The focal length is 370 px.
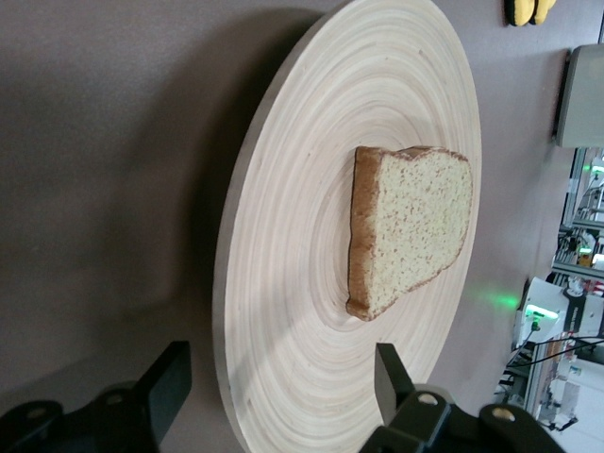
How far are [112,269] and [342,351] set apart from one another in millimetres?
167

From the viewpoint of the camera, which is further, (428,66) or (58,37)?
(428,66)

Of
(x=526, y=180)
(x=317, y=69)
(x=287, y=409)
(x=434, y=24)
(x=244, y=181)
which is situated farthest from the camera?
(x=526, y=180)

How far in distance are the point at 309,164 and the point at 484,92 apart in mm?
385

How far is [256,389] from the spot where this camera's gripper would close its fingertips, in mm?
18

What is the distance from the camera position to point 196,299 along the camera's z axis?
0.180 m

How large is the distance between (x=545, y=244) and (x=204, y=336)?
149.2cm

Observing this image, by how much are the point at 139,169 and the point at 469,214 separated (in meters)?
0.278

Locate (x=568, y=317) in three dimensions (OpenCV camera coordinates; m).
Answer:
(0.752, 0.248, 1.034)

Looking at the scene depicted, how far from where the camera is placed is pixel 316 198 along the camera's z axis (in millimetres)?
209

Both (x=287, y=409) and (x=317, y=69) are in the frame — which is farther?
(x=287, y=409)

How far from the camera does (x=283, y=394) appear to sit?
196 millimetres

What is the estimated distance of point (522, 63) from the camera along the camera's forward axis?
588 millimetres

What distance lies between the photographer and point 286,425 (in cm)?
19.6

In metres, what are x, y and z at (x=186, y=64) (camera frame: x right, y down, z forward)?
(-0.050, -0.070, 0.153)

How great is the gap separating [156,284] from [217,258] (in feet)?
0.143

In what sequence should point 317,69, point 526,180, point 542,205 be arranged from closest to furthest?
point 317,69, point 526,180, point 542,205

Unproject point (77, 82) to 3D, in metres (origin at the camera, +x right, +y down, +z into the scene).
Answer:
(-0.078, -0.051, 0.124)

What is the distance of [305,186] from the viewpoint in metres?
0.193

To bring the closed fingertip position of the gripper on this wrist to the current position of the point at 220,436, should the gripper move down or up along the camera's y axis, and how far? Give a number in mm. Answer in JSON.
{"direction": "down", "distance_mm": 58}

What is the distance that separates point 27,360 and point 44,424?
4.4cm

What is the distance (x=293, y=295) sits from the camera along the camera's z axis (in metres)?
0.205

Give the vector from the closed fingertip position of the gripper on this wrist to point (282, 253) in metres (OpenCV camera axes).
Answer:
(-0.001, -0.051, 0.022)

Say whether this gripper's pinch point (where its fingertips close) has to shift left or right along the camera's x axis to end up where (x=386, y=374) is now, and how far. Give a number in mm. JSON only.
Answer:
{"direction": "right", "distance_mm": 39}

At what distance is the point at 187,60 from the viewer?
15.3cm

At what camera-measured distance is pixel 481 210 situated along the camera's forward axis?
554 mm

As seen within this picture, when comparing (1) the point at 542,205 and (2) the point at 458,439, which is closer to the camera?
(2) the point at 458,439
